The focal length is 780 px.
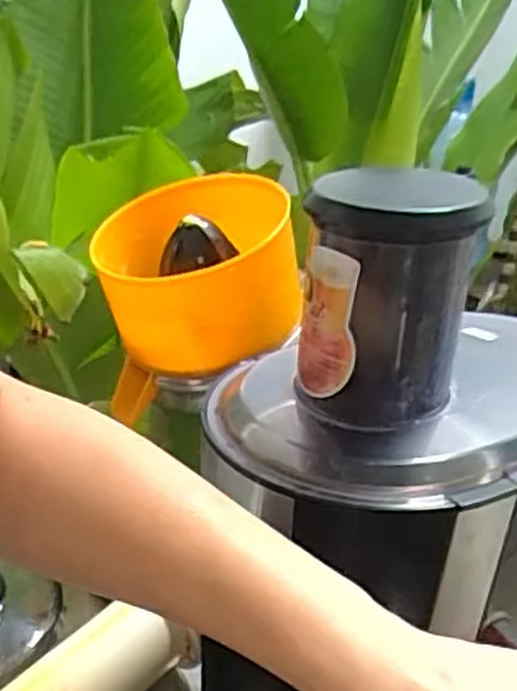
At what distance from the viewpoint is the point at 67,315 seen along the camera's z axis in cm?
69.1

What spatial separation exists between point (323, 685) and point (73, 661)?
12.16 inches

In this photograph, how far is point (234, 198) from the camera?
2.241 ft

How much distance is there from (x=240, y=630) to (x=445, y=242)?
0.677ft

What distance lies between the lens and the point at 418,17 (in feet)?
5.604

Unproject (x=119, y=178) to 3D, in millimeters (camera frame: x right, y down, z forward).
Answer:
(-134, -150, 771)

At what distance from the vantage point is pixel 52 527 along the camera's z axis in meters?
0.303

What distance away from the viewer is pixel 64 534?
11.90 inches

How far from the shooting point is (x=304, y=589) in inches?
11.10

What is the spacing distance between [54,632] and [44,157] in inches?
19.31

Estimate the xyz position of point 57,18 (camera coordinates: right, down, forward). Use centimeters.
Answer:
(-26.8, -41.3, 110.2)

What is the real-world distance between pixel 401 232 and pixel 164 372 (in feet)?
0.988

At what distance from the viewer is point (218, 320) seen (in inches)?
23.37

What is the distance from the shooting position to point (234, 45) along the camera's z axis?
153.7 centimetres

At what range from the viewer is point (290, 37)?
1.539 metres

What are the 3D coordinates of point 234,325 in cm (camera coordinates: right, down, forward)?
(-2.0, -1.1, 59.8)

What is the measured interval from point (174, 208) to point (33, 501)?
17.04 inches

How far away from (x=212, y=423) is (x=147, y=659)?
0.736ft
